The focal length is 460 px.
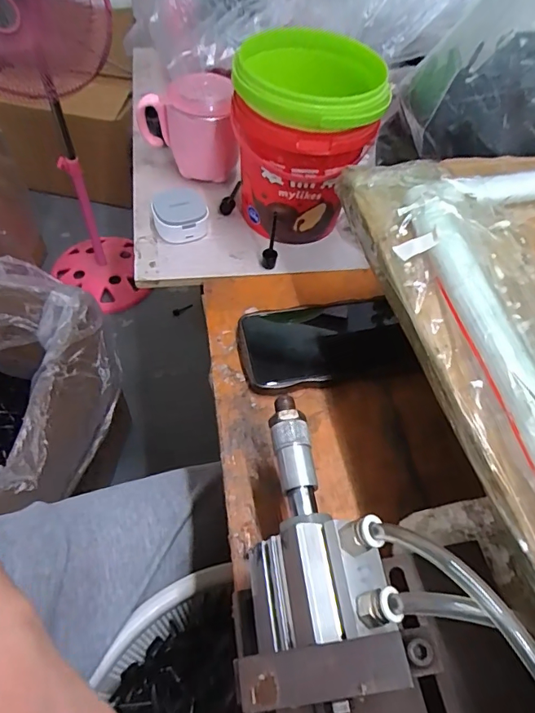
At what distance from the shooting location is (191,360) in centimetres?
124.8

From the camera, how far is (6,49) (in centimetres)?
80.6

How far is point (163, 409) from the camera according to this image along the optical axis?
120.2cm

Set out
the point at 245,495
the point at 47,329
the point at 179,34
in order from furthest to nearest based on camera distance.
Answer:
the point at 47,329 → the point at 179,34 → the point at 245,495

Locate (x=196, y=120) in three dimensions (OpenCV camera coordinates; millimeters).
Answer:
(-71, -237, 458)

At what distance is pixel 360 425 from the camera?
1.187ft

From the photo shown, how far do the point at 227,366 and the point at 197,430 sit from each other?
2.760 ft

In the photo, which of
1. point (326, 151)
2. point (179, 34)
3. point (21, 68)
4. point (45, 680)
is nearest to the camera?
point (45, 680)

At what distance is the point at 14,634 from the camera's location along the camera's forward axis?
204 mm

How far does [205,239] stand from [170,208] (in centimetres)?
4.6

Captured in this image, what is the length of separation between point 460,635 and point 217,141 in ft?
1.527

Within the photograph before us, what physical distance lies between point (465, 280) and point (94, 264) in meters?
1.281

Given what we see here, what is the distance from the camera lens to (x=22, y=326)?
2.487 feet

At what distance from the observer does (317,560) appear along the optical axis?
0.730ft

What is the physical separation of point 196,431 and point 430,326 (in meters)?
1.000

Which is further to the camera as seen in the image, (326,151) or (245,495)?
(326,151)

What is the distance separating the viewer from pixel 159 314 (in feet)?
4.294

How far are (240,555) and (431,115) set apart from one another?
1.190 ft

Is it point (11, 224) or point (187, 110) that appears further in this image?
point (11, 224)

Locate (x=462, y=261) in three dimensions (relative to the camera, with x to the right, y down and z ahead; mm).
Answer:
(112, -55, 263)

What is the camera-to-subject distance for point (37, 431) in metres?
0.613

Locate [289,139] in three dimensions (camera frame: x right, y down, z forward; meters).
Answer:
(0.018, -0.179, 0.379)

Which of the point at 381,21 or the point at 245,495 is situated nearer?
the point at 245,495
